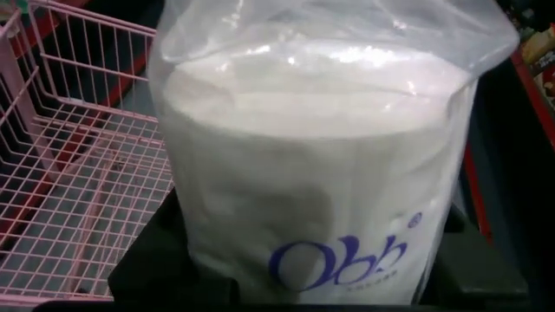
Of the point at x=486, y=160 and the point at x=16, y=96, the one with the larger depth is the point at x=486, y=160.
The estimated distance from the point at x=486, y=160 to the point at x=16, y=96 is 163.9cm.
